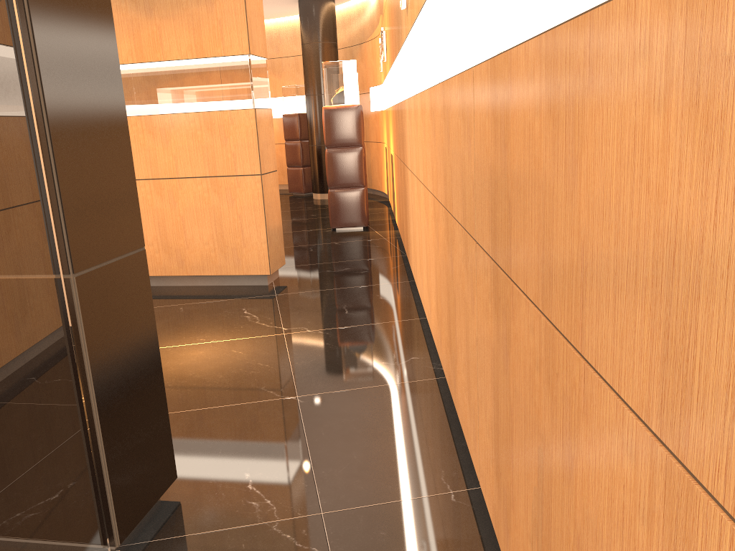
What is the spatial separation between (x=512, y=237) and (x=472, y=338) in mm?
734

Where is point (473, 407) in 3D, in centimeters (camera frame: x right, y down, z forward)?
(36, 45, 219)

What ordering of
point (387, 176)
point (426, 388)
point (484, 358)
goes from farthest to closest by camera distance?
point (387, 176) > point (426, 388) > point (484, 358)

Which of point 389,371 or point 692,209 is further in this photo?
point 389,371

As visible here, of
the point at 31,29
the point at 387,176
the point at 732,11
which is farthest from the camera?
the point at 387,176

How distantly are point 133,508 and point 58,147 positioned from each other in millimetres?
1166

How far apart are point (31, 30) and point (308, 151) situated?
10.3m

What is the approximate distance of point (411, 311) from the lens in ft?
14.6

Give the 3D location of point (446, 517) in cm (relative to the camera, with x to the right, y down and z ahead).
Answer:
(27, 82, 215)

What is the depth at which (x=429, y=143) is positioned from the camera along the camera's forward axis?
319 centimetres

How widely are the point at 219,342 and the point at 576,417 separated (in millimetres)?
3242

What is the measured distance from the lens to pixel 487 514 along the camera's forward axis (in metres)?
2.15

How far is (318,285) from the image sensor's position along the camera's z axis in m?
5.30

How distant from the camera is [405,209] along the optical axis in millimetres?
5644

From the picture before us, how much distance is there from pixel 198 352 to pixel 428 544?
7.36 feet

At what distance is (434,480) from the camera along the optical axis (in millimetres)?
2368

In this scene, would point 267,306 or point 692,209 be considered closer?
point 692,209

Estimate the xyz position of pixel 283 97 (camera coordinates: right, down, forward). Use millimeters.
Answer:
(-1565, -3310, 11813)

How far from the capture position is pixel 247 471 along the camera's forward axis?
2498 mm

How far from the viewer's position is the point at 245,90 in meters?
4.97

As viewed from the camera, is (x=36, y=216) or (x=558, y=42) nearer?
(x=558, y=42)

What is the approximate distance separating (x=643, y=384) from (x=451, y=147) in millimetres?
1739

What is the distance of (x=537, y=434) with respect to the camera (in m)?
1.31
